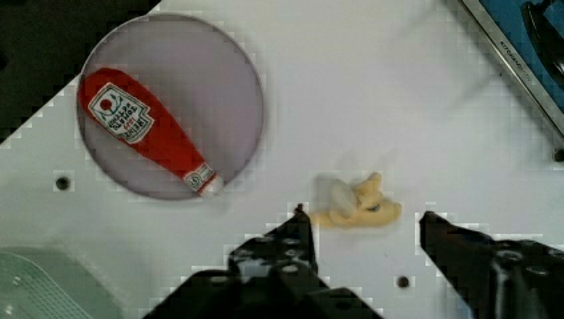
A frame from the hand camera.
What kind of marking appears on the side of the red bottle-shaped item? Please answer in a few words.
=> A white label with dark lettering
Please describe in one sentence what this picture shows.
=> A black gripper is positioned above a white surface on which there are a small yellowish object and a round greyish plate holding a red bottle-shaped item, with parts of a pale green container and a blue area visible at the edges.
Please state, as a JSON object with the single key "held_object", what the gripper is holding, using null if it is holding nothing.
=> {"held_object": null}
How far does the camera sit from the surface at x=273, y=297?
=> Roughly 101 mm.
